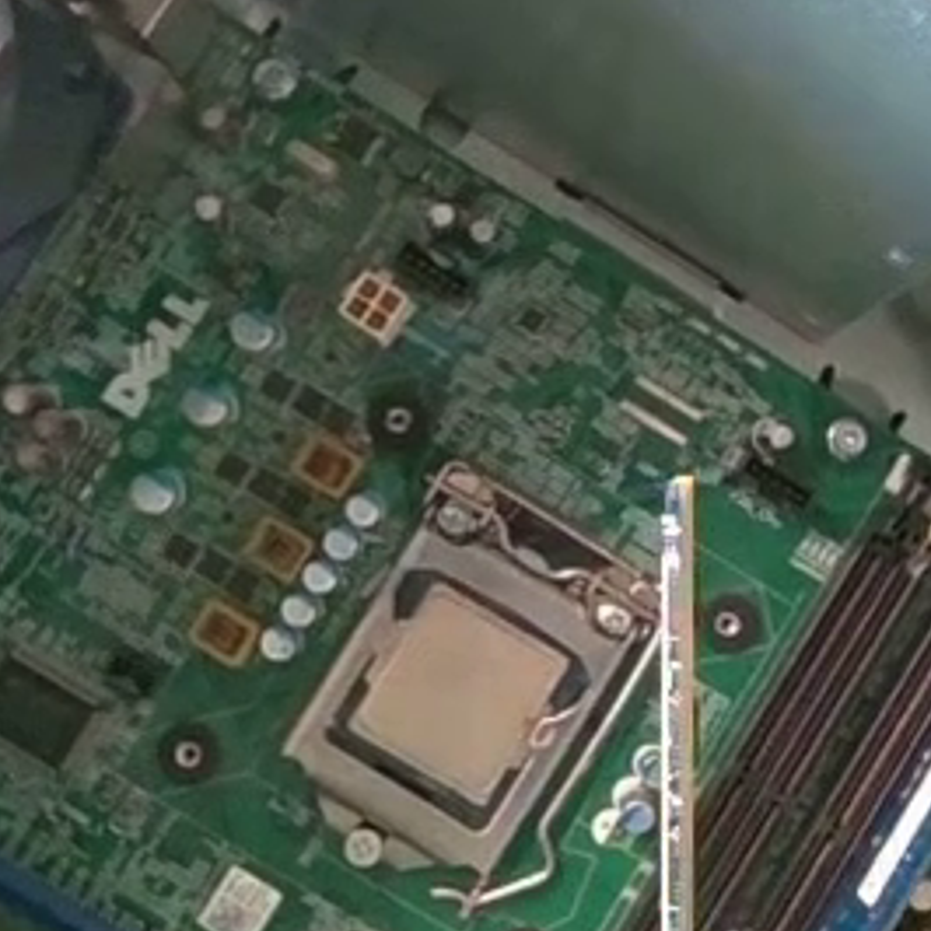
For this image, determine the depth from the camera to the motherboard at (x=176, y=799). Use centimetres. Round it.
26 centimetres
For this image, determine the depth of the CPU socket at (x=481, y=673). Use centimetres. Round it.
26 centimetres
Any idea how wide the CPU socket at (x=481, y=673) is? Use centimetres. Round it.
5 centimetres
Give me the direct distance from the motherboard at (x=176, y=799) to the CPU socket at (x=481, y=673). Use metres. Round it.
0.06 metres
